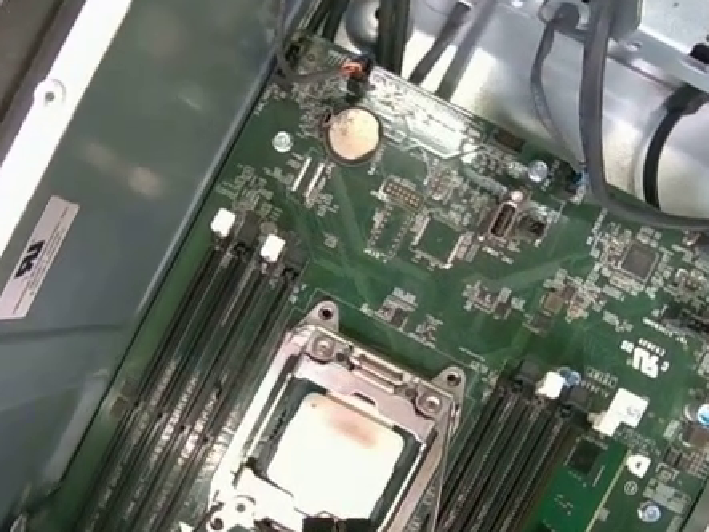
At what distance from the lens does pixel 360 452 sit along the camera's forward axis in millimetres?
239

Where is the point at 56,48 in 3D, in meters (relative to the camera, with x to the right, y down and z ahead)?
(-0.048, -0.035, 0.101)

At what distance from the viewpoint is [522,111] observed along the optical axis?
0.27m

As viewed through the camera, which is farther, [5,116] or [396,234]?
[396,234]

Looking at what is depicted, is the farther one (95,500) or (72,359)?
(95,500)

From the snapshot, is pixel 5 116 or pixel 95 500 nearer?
pixel 5 116

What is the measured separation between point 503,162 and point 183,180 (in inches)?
4.90

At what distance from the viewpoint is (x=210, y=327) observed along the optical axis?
0.802 feet

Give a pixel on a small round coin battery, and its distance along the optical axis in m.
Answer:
(351, 135), 0.249 m

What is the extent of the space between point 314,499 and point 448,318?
3.43 inches

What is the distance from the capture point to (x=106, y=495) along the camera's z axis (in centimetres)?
23.8

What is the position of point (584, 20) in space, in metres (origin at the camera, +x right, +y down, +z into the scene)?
(0.094, -0.100, 0.273)

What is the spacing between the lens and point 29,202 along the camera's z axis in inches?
3.97

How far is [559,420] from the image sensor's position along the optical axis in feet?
0.81

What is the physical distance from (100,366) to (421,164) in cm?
14.5

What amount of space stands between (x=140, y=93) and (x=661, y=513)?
0.800 ft

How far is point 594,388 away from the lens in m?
0.26

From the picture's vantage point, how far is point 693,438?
0.827 ft

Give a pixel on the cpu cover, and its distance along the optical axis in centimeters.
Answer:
(378,374), 24.3 centimeters
